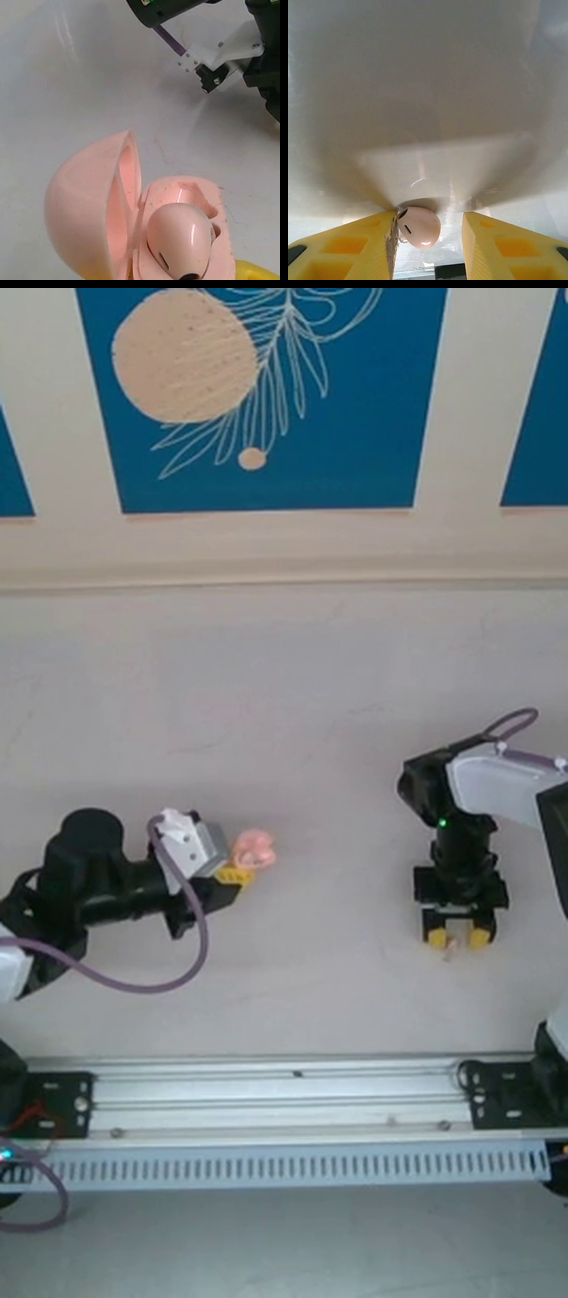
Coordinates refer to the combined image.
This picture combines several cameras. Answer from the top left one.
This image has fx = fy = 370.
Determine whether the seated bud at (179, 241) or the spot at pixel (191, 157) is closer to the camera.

The seated bud at (179, 241) sits closer.

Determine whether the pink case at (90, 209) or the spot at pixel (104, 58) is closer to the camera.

The pink case at (90, 209) sits closer.

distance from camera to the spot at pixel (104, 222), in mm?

Close to 66 mm.

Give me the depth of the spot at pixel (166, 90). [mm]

380 mm, roughly.

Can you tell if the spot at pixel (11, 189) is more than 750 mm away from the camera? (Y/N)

N

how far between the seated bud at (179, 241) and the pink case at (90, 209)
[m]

Straight line: 0.018 m.

